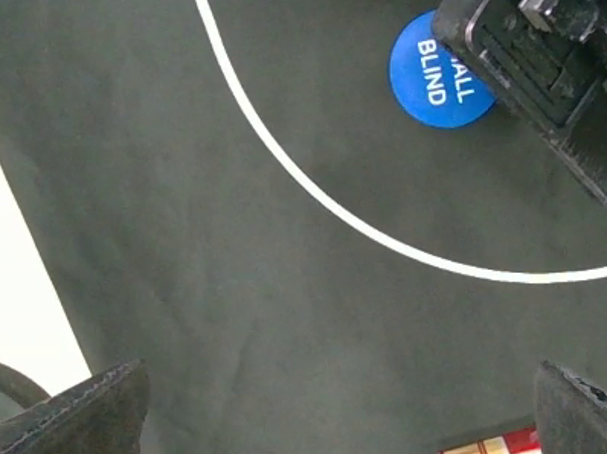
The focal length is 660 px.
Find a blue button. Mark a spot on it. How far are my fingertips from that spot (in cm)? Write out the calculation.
Where the fingertips would meet: at (340, 374), depth ≈ 14.8 cm
Blue button: at (444, 96), depth ≈ 27.8 cm
Ahead = object depth - fingertip depth = 27.8 - 14.8 = 13.0 cm
Right of the fingertips ≈ 3.7 cm
Down from the fingertips ≈ -9.6 cm
Total distance = sqrt(ahead^2 + right^2 + down^2) = sqrt(13.0^2 + 3.7^2 + (-9.6)^2) = 16.6 cm
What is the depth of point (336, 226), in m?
0.294
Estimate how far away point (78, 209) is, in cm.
29.2
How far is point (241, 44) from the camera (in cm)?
27.8
